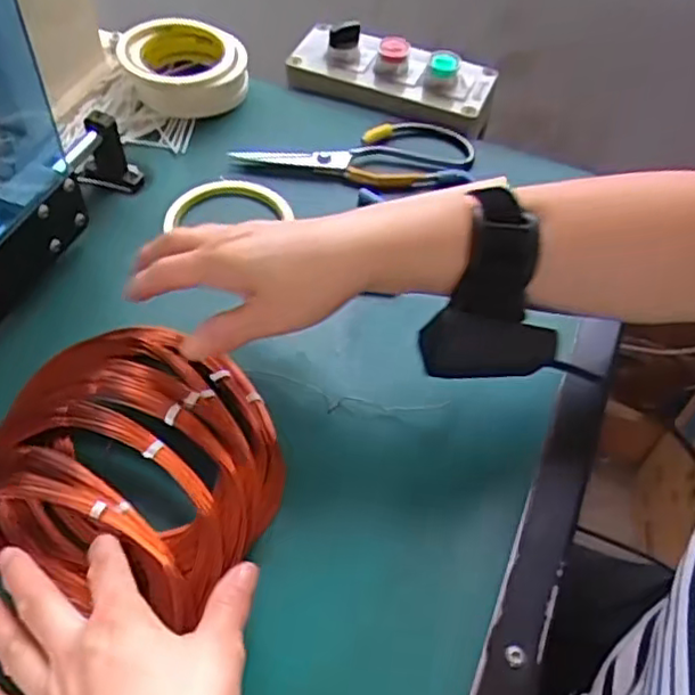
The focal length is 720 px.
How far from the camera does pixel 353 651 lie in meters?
0.362

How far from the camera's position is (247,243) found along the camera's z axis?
362 mm

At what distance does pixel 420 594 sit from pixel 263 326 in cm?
16.4

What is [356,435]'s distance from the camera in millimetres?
429

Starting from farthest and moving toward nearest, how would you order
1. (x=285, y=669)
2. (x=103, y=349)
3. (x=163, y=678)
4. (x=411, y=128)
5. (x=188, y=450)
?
(x=411, y=128)
(x=103, y=349)
(x=188, y=450)
(x=285, y=669)
(x=163, y=678)

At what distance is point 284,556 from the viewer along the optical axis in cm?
38.7

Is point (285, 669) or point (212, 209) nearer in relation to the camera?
point (285, 669)

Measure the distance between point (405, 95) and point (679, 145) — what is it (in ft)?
1.579

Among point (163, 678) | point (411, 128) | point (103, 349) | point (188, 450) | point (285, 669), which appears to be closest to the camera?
point (163, 678)

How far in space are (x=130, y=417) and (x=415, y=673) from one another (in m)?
0.201

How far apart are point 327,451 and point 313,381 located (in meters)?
0.047

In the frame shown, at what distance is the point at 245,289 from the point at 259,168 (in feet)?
0.759

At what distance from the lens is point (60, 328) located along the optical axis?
0.493 m

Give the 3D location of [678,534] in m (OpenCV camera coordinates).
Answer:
(0.504, 0.285, 1.090)

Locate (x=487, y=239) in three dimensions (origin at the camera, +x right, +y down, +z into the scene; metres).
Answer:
(0.070, -0.054, 0.359)

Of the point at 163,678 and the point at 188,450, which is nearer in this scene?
the point at 163,678

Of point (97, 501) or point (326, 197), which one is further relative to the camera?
point (326, 197)

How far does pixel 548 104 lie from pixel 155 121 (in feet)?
2.421

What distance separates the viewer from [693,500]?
1.044m

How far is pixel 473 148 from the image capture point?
0.595 m

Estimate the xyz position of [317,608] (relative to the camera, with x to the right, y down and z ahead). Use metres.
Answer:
(-0.016, 0.136, 0.373)

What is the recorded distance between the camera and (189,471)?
38.4 cm

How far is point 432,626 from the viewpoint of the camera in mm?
370
